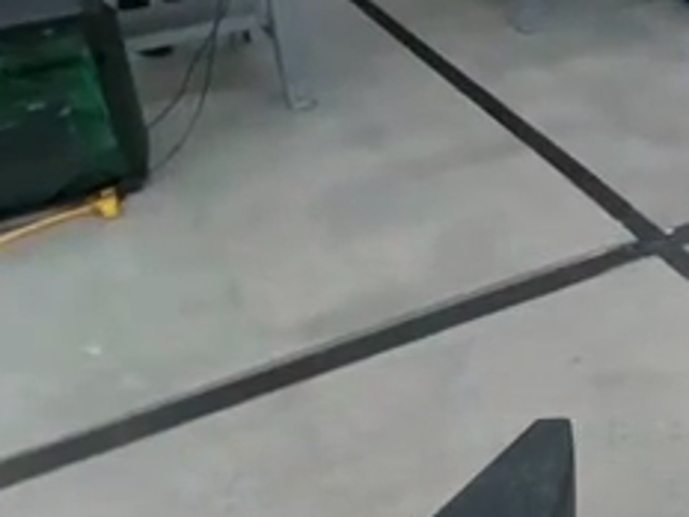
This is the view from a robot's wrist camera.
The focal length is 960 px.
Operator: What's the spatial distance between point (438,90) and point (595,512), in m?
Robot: approximately 1.866 meters
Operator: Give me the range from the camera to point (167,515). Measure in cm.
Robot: approximately 181.1 centimeters
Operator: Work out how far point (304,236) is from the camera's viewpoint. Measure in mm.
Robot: approximately 2554 millimeters
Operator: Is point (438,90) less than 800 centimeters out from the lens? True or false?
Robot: true
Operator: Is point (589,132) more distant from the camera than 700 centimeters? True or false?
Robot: false
